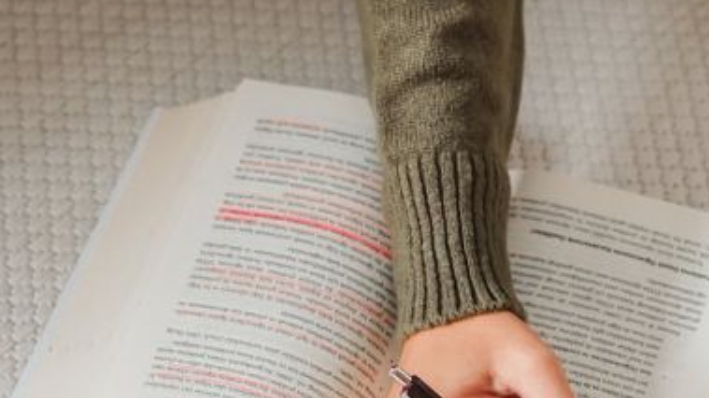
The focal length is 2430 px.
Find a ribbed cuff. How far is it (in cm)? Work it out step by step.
Pixel: (449, 238)
Opposite edges: (448, 322), (451, 152)
Apparent span = √((451 - 448)² + (322 - 152)²) = 170 px
True span ≈ 8.0 cm
Distance from the camera = focal length · true span / apparent span = 2430 · 8.0 / 170 = 114.4 cm
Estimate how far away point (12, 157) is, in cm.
128.7
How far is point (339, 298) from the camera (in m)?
1.176
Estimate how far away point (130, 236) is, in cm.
122.7
